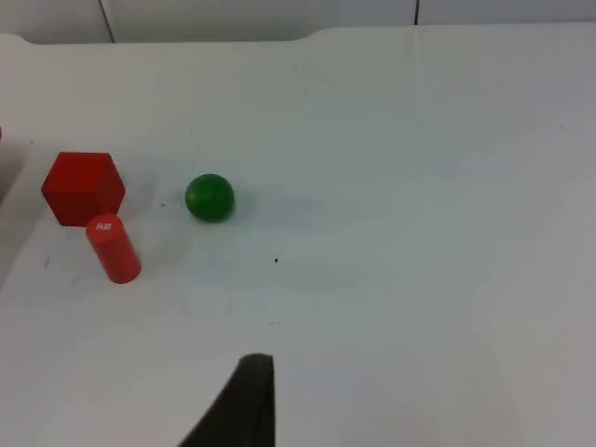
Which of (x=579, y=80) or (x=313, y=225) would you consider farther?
(x=579, y=80)

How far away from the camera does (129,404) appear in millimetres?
414

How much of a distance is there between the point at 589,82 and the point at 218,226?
44.1cm

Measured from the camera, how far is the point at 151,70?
688 mm

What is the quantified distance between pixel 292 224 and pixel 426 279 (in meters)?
0.129

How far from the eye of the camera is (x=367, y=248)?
496mm

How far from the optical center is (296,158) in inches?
22.64

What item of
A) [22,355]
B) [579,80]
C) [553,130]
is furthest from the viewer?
[579,80]

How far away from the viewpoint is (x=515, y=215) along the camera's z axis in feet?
1.678

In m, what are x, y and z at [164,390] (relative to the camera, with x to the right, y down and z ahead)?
(-0.097, 0.111, 0.419)

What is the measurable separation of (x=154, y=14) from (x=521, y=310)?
22.37 inches

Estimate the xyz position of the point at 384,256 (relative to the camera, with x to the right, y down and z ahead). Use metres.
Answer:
(0.075, 0.015, 0.489)

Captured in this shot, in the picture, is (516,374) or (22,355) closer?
(516,374)

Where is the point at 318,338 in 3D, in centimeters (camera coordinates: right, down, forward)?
(1.6, 7.7, 44.0)

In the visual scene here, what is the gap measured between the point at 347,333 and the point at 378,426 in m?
0.076

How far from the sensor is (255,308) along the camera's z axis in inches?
18.14

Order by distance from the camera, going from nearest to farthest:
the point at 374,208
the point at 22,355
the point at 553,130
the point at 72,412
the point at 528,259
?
1. the point at 72,412
2. the point at 22,355
3. the point at 528,259
4. the point at 374,208
5. the point at 553,130

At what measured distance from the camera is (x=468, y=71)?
0.656m

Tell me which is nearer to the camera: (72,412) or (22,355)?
(72,412)

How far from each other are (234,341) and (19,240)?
23.2 cm

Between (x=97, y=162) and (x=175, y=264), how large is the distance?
118 mm

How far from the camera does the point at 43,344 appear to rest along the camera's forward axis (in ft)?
1.478

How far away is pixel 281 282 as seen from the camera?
476mm
